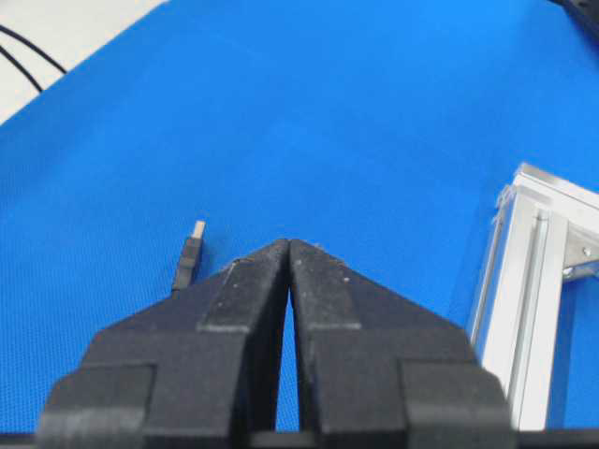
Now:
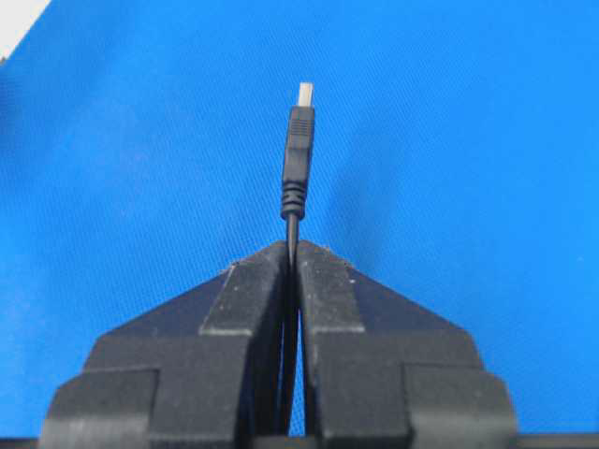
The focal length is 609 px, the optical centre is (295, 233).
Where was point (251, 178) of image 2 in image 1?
[172, 267]
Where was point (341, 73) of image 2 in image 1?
[258, 203]
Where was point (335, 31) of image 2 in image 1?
[259, 172]
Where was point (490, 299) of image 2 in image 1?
hidden
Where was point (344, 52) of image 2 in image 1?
[263, 189]
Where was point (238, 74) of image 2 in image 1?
[178, 189]
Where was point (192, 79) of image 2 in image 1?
[141, 187]
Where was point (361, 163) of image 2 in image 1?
hidden
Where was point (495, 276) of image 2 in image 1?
hidden
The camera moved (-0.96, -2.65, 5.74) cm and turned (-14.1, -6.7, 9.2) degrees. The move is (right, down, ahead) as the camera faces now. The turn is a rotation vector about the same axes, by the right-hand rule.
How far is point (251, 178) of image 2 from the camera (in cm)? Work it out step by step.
Match in image 1: (172, 267)
Lens distortion: small
Corrected for the turn = (172, 267) rotated by (14.1, 6.7, -9.2) degrees = (239, 131)
Shift in y = 131 - 178 = -47 px
Pixels from centre = 131 - 233 = -102 px
Depth = (focal length * move down - pixels from centre * move ahead) / shift = (609 * (-2.65) - (-102) * 5.74) / (-47) = (-1613.85 - (-585.48)) / (-47) = -1028.37 / (-47) = 21.9 cm
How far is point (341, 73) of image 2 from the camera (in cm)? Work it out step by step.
Match in image 1: (258, 203)
Lens distortion: small
Corrected for the turn = (258, 203) rotated by (14.1, 6.7, -9.2) degrees = (312, 49)
Shift in x = 312 - 341 = -29 px
Pixels from centre = 312 - 295 = 17 px
Depth = (focal length * move right - pixels from centre * move ahead) / shift = (609 * (-0.96) - 17 * 5.74) / (-29) = (-584.64 - 97.58) / (-29) = -682.22 / (-29) = 23.5 cm
